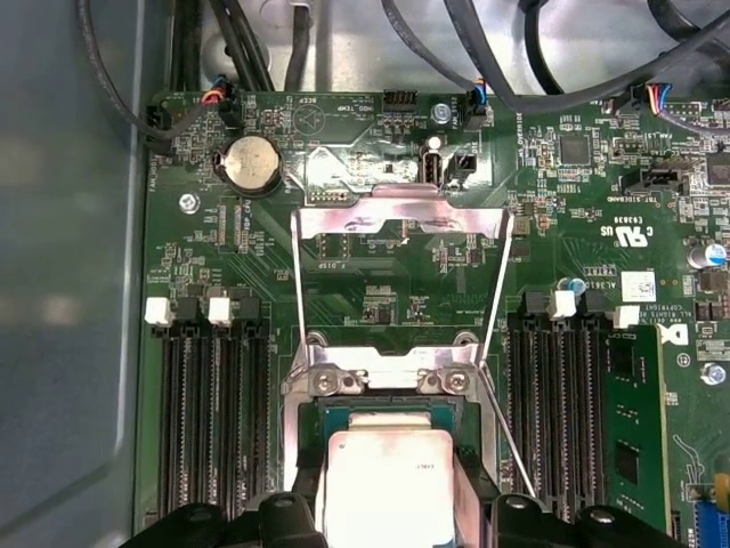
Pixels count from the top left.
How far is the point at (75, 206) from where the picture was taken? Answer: 5.1 inches
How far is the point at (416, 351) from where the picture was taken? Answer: 6.1 inches
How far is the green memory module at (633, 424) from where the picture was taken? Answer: 5.7 inches
